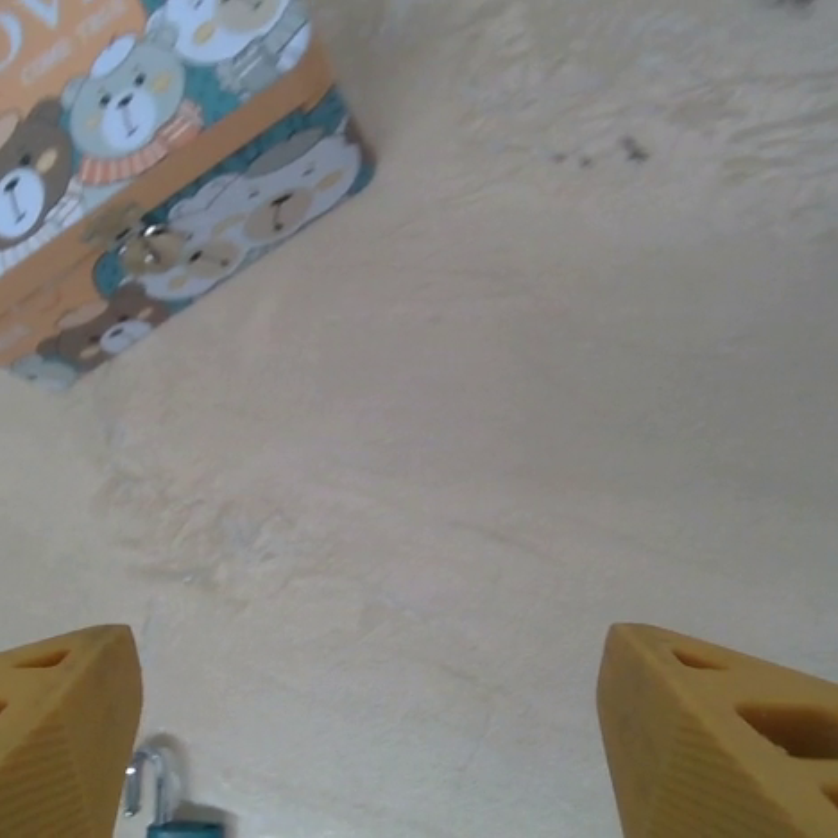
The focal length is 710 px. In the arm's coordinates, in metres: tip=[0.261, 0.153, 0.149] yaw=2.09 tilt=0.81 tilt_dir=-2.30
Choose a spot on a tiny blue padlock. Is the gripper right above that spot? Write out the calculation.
Tiny blue padlock: pixel (167, 788)
Spot straight below the gripper: (511, 633)
Offset right in the picture ≈ -0.120 m
Offset up in the picture ≈ -0.053 m
Picture right, in the arm's axes = (cos(yaw), sin(yaw)) = (cos(2.09), sin(2.09)) = (-0.496, 0.868)
Picture up, in the arm's axes = (-sin(yaw), cos(yaw)) = (-0.868, -0.496)
Move = offset right × picture right + offset up × picture up = -0.120 × (-0.496, 0.868) + (-0.053) × (-0.868, -0.496) = (0.106, -0.078) m
Goal = tip + move = (0.261, 0.153) + (0.106, -0.078) = (0.367, 0.075) m
Length of the move = √(0.106² + (-0.078)²) = 0.132 m
Lined up (within 0.02 m)? 0.132 ≥ 0.02, so no
